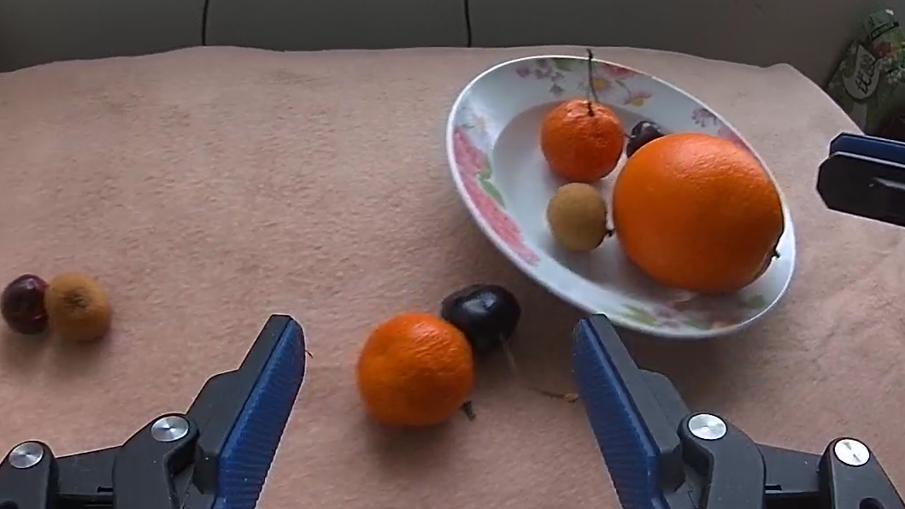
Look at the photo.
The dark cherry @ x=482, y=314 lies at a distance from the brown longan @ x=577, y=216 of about 2.4 inches.
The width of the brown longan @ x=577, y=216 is 1.0 inches.
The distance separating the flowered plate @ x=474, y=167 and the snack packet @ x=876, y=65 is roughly 31.8 inches.
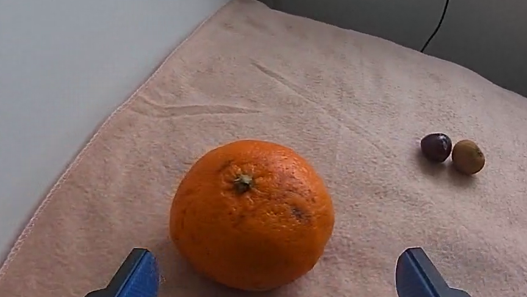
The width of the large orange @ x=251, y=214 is 2.7 inches.
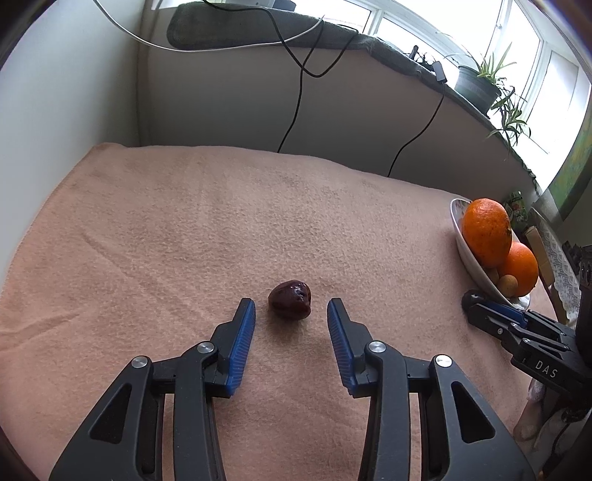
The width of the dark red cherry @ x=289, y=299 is 0.9 inches.
